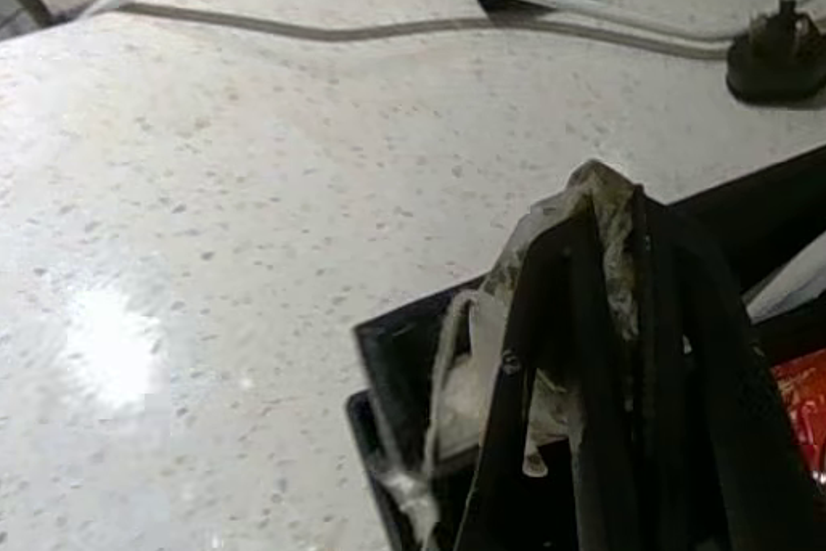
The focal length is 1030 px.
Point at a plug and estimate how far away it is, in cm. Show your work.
Location: (783, 55)
Opposite edges: (742, 100), (816, 26)
Apparent span = √((816 - 742)² + (100 - 26)²) = 105 px
Physical span ≈ 3.8 cm
Distance = focal length · physical span / apparent span = 1030 · 3.8 / 105 = 37.3 cm
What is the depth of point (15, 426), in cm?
32.2
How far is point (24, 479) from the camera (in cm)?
31.2
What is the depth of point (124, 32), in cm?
41.7
